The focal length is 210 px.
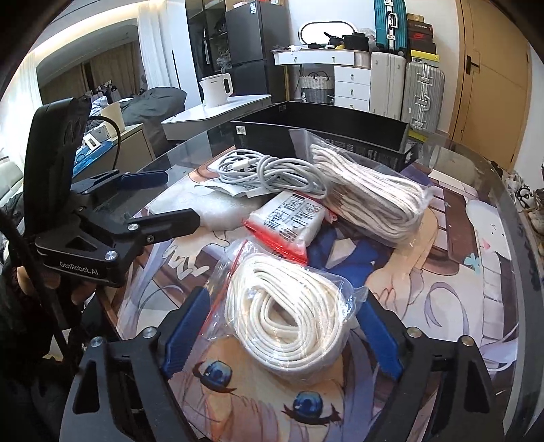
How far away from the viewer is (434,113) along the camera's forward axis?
3.797 ft

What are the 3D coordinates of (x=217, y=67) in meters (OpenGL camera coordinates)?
(-0.849, 2.189, -1.966)

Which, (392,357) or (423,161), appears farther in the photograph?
(423,161)

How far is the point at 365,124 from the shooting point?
0.728 feet

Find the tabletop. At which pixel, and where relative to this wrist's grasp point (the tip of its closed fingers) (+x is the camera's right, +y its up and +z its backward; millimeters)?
(459, 272), offset (159, 3, -6)

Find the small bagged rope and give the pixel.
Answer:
(289, 320)

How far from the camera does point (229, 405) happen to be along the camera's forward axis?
0.089 m

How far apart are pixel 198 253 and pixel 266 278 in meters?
0.090

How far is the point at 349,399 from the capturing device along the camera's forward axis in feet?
0.289

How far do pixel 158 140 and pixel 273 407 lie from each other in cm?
185.0

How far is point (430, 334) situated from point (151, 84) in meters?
4.025

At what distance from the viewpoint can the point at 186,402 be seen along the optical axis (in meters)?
0.088

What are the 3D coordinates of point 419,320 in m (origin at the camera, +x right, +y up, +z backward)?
(0.097, -0.060, -0.115)

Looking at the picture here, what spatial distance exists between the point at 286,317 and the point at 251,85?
99.45 inches

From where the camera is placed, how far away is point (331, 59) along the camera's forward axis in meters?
1.342

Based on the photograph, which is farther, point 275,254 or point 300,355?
point 275,254

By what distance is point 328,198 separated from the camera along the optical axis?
169 mm

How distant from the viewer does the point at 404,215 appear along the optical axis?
0.123 m

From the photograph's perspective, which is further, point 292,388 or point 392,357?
point 292,388
